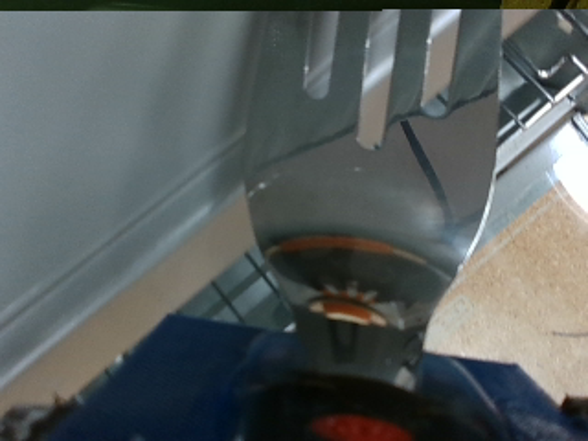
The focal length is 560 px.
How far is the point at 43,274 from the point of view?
11.9 cm

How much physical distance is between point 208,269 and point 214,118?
0.113ft

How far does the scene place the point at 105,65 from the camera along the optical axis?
0.426 ft

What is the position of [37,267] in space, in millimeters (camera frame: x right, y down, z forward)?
(-56, 10, 120)

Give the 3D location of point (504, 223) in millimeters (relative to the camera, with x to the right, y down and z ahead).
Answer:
(108, 2, 304)

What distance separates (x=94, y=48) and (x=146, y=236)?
0.046m

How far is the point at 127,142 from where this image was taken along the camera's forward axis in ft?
0.412

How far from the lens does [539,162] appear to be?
0.306 m

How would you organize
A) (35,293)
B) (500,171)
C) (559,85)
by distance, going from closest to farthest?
(35,293) → (559,85) → (500,171)

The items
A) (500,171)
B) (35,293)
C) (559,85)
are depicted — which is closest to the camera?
(35,293)

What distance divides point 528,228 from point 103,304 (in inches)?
12.24

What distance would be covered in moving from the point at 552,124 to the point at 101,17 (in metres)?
0.241

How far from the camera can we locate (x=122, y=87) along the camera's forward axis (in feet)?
0.422

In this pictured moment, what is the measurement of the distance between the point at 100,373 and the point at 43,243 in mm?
35

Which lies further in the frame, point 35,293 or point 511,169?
point 511,169

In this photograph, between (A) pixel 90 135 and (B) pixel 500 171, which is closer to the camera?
(A) pixel 90 135

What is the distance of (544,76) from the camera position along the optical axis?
0.833 ft

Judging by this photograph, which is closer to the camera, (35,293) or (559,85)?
(35,293)

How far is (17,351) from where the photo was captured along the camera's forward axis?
118mm

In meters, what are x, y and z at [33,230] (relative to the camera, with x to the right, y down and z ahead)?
(-0.058, 0.002, 0.122)

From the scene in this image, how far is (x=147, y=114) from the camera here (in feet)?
0.416

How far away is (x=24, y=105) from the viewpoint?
0.421 ft
